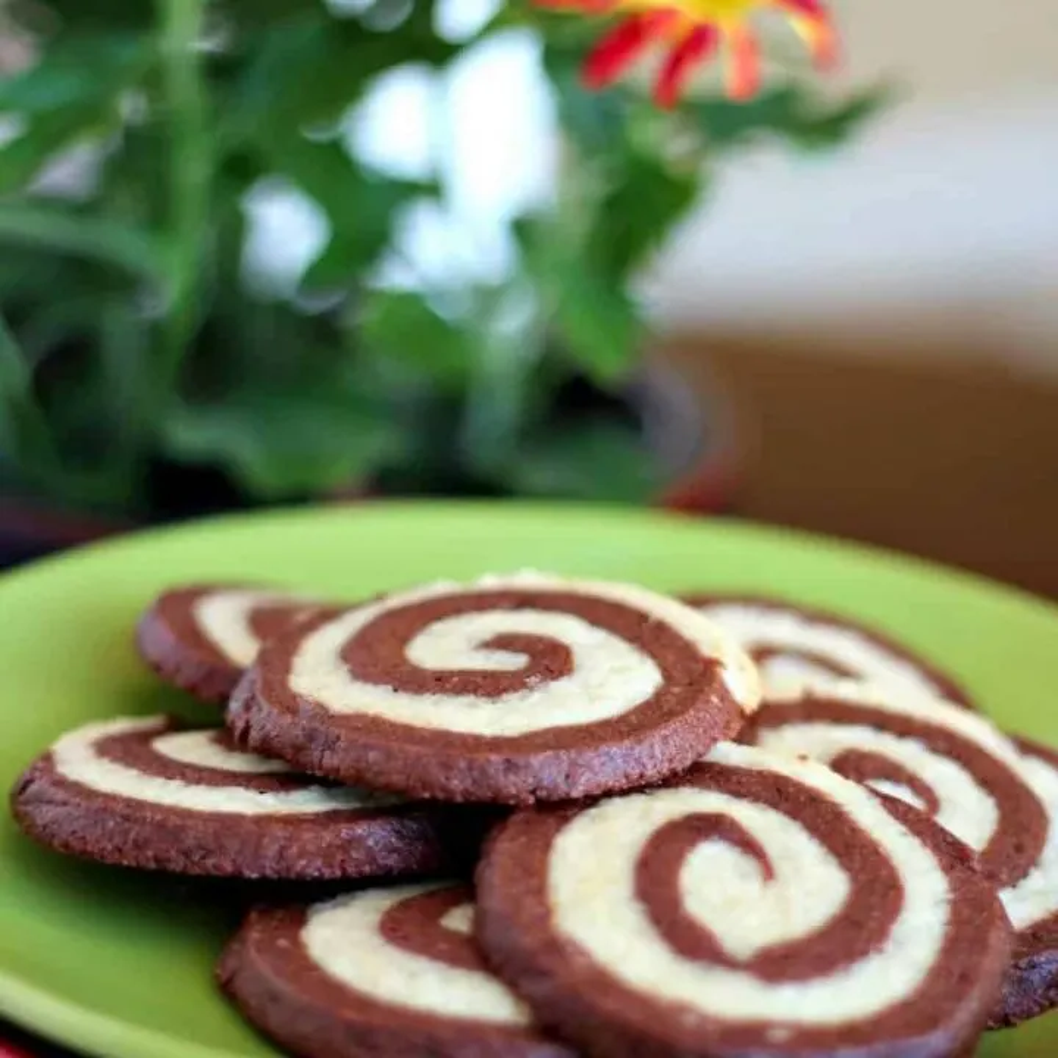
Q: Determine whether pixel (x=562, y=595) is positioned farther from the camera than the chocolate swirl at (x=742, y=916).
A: yes
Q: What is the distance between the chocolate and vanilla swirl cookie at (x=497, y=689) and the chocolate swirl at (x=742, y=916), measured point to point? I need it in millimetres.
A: 47 mm
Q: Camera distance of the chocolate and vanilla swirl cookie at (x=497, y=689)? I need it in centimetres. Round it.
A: 34 cm
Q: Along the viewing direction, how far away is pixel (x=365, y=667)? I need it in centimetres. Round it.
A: 35 cm
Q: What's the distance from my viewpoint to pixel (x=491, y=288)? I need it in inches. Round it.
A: 20 in
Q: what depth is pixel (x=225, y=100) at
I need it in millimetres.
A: 468 mm
